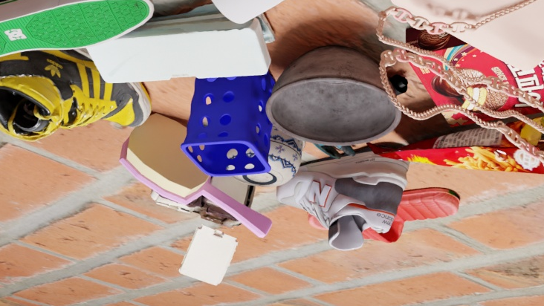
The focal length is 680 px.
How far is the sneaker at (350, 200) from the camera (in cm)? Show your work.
Edge pixels: (276, 195), (402, 195)
True size across the view ≈ 18.0 cm
Size in pixels = 402 - 276 = 126 px
Distance from the camera = focal length · true size / size in pixels = 680 · 18.0 / 126 = 97.1 cm
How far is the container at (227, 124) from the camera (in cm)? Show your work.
Edge pixels: (227, 77), (227, 176)
True size across the view ≈ 11.4 cm
Size in pixels = 176 - 77 = 99 px
Distance from the camera = focal length · true size / size in pixels = 680 · 11.4 / 99 = 78.3 cm
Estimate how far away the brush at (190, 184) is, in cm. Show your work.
Edge pixels: (141, 124), (264, 237)
True size across the view ≈ 22.3 cm
Size in pixels = √((264 - 141)² + (237 - 124)²) = 167 px
Distance from the camera = focal length · true size / size in pixels = 680 · 22.3 / 167 = 90.8 cm
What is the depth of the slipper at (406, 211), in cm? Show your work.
Edge pixels: (313, 226), (456, 191)
True size across the view ≈ 23.4 cm
Size in pixels = √((456 - 313)² + (226 - 191)²) = 147 px
Distance from the camera = focal length · true size / size in pixels = 680 · 23.4 / 147 = 108.2 cm
